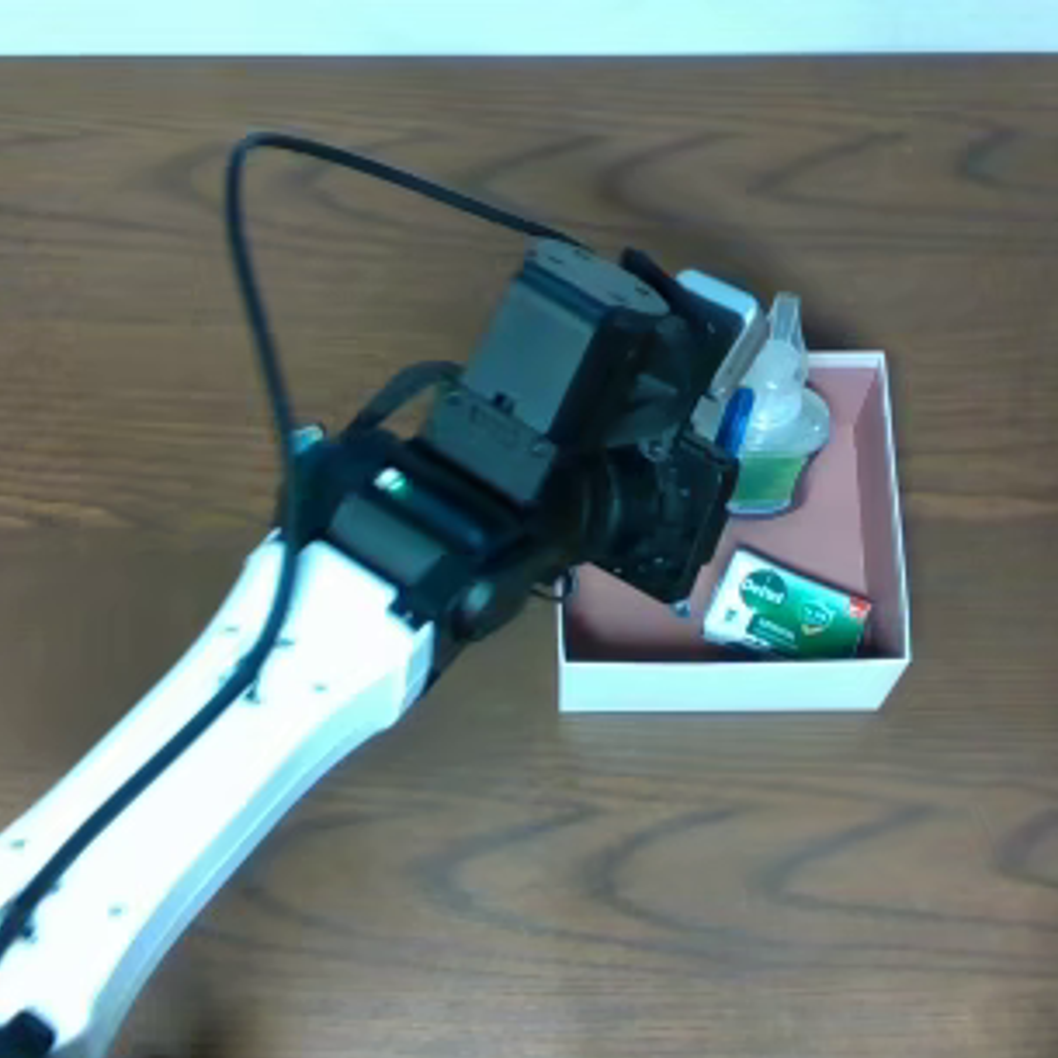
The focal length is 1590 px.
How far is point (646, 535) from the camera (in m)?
0.669
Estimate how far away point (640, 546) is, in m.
0.675
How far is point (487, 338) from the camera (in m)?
0.553
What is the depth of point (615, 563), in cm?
68.5
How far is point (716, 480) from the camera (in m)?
0.650
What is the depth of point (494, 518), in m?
0.535
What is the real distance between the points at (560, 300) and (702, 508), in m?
0.145
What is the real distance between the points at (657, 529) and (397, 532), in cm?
17.8
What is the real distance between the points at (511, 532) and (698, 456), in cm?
14.9
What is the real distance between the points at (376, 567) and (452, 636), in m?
0.043
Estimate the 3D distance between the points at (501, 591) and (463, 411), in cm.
7.2
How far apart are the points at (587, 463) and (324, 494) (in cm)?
13.6
